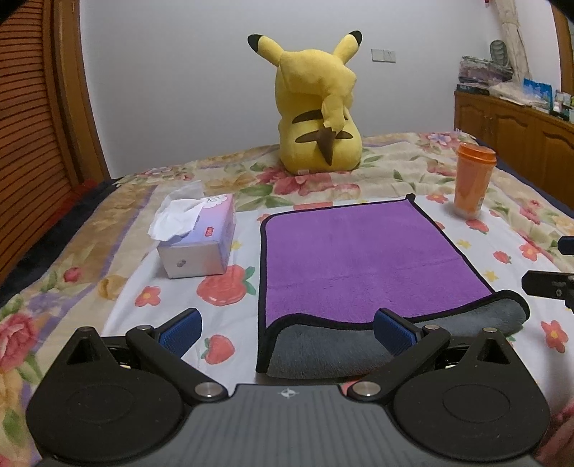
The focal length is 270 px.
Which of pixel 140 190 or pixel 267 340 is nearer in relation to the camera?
pixel 267 340

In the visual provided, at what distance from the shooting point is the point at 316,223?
444 mm

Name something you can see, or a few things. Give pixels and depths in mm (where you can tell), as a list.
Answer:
- wooden cabinet (520, 125)
- slatted wooden door (32, 125)
- tissue box (201, 244): 333 mm
- purple towel (359, 258): 357 mm
- orange lidded cup (471, 180): 383 mm
- yellow Pikachu plush (319, 108): 618 mm

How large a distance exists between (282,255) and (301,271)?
1.77 inches

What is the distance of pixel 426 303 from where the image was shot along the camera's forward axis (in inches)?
10.89

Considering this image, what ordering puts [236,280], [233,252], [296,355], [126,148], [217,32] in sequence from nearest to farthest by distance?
[296,355] < [236,280] < [233,252] < [217,32] < [126,148]

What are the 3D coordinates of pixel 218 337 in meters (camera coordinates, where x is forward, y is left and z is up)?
(0.269, 0.077, -0.095)

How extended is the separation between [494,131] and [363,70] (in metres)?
0.924

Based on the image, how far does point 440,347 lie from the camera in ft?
0.256

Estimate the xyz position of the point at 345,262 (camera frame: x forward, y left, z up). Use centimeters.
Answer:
(35.4, -7.5, -1.8)

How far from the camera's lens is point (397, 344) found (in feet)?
0.363

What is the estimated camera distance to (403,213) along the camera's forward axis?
17.69 inches

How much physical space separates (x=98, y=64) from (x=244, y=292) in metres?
1.917

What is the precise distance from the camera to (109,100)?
1267 millimetres

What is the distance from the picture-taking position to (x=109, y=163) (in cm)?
152.1

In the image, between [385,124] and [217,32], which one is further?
[385,124]

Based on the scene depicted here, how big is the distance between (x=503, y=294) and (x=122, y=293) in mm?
497

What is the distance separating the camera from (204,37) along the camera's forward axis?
3.794 feet
